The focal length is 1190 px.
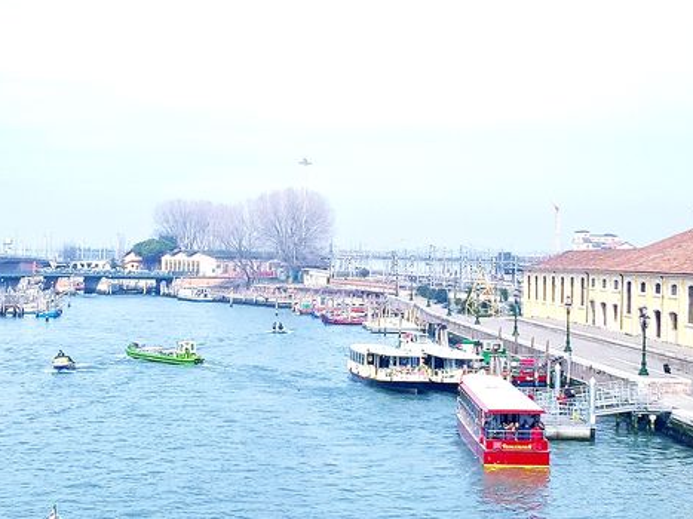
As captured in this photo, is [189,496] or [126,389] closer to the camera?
[189,496]

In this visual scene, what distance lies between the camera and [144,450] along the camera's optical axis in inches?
1641

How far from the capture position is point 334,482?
36.6 m

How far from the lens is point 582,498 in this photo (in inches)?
1339

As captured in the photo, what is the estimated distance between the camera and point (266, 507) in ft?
110

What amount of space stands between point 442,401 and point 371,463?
16.0 meters

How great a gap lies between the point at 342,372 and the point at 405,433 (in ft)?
72.1

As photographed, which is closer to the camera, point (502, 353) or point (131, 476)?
point (131, 476)

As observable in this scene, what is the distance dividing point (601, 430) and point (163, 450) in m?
16.0

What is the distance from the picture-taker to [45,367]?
6856 cm

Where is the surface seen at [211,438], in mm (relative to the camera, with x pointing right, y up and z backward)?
(-5065, -6708, -44351)

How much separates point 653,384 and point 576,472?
8.39 m

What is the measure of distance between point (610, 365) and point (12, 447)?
2503 centimetres

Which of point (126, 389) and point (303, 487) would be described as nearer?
point (303, 487)

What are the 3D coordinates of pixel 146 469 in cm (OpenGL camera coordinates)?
(-650, -681, -3831)

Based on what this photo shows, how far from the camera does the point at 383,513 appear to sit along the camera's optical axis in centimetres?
3279

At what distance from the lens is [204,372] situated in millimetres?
66687

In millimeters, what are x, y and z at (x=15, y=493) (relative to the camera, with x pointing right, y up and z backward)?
(-9793, -6919, -34848)

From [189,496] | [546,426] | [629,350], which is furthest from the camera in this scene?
[629,350]

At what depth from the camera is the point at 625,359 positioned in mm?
53724

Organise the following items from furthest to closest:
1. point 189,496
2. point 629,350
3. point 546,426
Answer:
point 629,350 → point 546,426 → point 189,496

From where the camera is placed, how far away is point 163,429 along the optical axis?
152 ft

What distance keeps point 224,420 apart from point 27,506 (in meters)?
15.9
